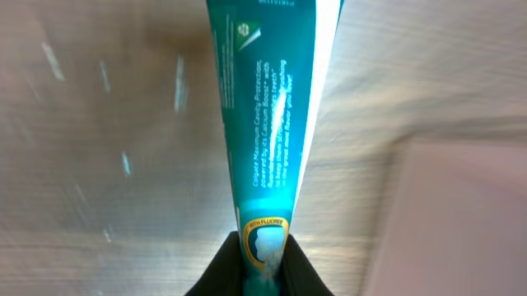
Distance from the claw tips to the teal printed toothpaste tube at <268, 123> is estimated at 5.2 cm.
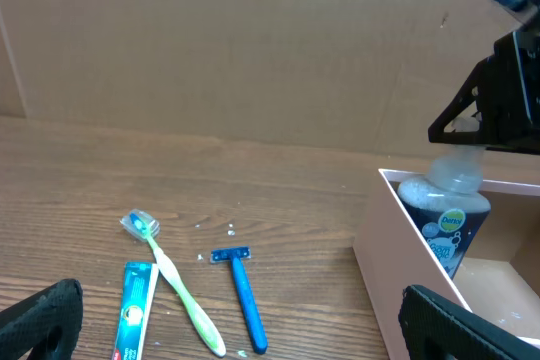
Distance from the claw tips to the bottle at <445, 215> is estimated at 23.7 cm.
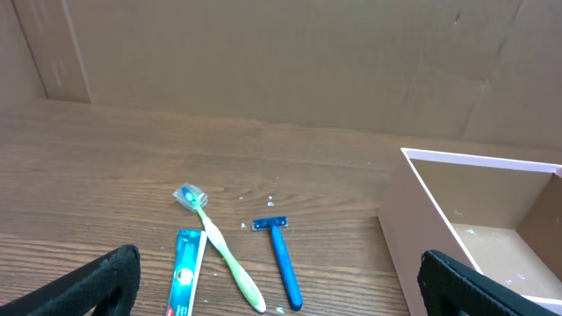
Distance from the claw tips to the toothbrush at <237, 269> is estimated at 19.8 cm.
